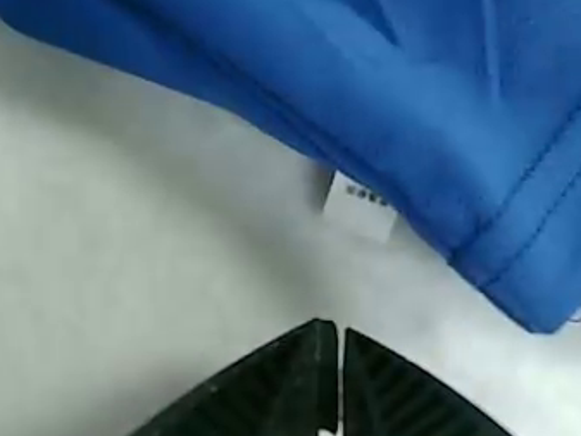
* **the spot at pixel (333, 114) distance from viewpoint:** 0.122 m
* **the spot at pixel (487, 202) depth from viewpoint:** 0.116 m
* **depth reading for the spot at pixel (169, 312):** 0.148 m
